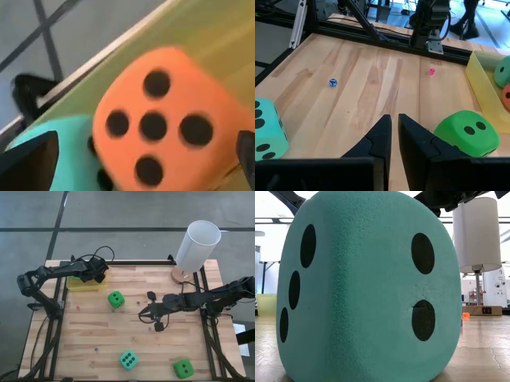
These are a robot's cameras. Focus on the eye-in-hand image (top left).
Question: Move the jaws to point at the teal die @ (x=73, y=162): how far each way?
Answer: To aim the arm at the teal die @ (x=73, y=162), jog it 0.044 metres to the left and 0.041 metres down.

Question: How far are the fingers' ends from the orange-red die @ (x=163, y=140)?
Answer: The orange-red die @ (x=163, y=140) sits 0.020 metres from the gripper's fingertips.

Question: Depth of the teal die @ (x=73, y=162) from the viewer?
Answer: The teal die @ (x=73, y=162) has a depth from the camera of 0.162 metres.

